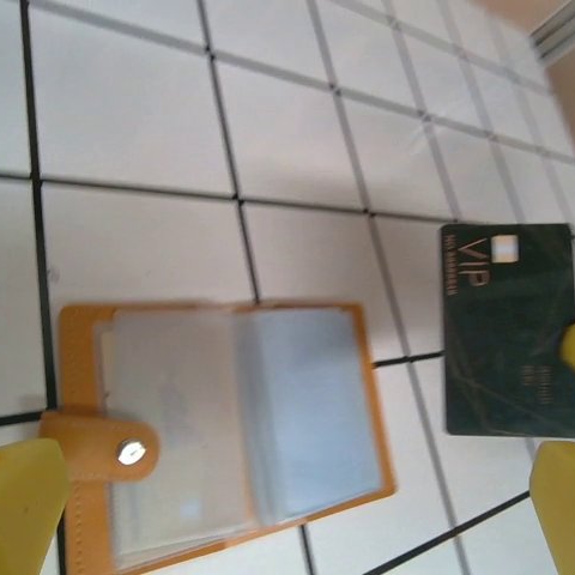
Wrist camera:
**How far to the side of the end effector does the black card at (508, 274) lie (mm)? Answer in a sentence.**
Lining my fingers up with the black card at (508, 274) takes a sideways move of 86 millimeters to the right.

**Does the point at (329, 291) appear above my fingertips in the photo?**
Yes.

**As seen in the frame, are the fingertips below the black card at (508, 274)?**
Yes.

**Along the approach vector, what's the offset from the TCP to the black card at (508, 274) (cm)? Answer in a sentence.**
Counting only the direction the gripper points, the black card at (508, 274) is ahead of the jaw tips by 10.7 centimeters.

